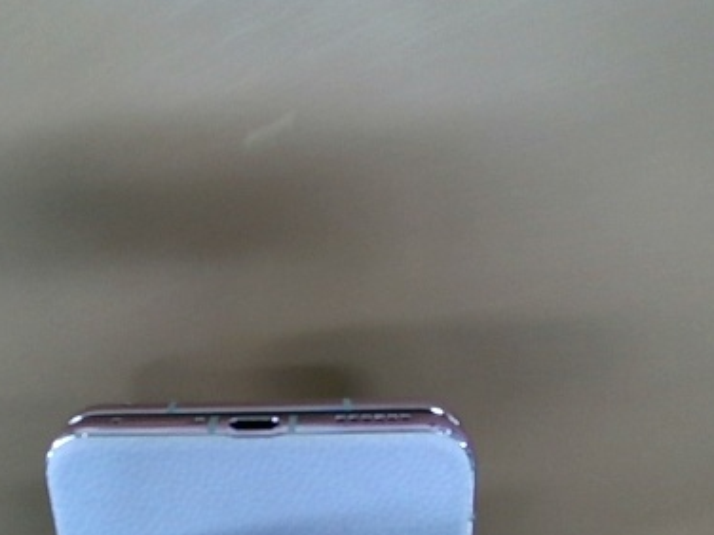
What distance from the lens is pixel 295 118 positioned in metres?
0.169

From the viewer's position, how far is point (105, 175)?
168 millimetres

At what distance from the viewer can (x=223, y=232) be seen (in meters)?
0.174

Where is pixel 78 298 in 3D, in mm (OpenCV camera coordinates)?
(-67, 8, 174)

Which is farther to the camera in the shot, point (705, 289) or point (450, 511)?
point (705, 289)

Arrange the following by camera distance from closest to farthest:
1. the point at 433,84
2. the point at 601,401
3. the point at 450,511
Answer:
the point at 450,511 → the point at 433,84 → the point at 601,401

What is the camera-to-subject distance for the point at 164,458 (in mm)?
120

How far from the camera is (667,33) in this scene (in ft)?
0.565

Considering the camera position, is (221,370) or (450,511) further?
(221,370)

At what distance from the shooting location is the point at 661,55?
17.3 centimetres

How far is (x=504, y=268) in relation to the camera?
18.2 cm

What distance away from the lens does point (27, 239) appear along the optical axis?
170 mm

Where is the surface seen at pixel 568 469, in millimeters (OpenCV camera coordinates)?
(57, 54, 196)

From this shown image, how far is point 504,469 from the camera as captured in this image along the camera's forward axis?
19.4 centimetres

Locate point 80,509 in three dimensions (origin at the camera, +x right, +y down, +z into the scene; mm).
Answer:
(-48, 42, 122)

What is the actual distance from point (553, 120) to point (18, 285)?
0.132 meters

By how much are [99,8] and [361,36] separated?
57mm

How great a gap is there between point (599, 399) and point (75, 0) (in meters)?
0.157

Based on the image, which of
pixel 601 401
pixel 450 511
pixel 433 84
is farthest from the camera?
pixel 601 401

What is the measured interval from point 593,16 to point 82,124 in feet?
0.381

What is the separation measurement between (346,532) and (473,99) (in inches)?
3.94

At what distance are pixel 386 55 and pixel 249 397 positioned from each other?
0.088 meters
